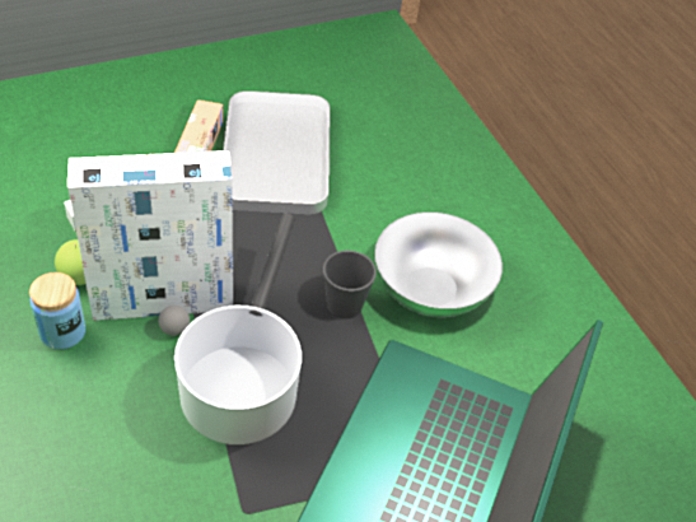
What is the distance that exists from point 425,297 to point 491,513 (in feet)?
1.249

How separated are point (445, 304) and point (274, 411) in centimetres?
36.2

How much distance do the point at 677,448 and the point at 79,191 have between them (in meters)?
0.899

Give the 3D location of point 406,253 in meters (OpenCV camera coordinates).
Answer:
(0.095, -0.011, 1.513)

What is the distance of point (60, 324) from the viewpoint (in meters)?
1.303

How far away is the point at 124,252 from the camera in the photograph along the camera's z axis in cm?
128.8

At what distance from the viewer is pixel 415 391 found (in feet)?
4.414

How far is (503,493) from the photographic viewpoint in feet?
3.968

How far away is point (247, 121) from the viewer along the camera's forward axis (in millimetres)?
1713

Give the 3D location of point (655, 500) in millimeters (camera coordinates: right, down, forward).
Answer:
(417, 325, 1278)

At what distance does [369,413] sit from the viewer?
1.314 meters

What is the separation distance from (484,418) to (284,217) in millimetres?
413

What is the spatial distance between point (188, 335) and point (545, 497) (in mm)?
531

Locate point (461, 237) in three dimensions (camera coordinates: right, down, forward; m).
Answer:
(0.183, -0.038, 1.513)

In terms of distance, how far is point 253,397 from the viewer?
132.1 cm

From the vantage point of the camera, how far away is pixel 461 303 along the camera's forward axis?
4.807 feet

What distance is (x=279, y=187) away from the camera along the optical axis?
1.606 m
